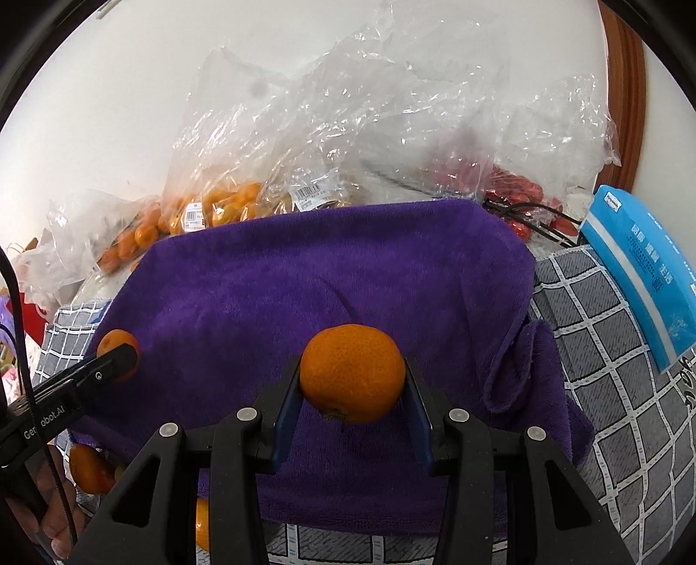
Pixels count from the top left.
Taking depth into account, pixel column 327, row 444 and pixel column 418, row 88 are 233 mm apart.
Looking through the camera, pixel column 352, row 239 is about 215 mm away.
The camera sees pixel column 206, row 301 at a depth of 203 mm.
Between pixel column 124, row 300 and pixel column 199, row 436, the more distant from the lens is pixel column 124, row 300.
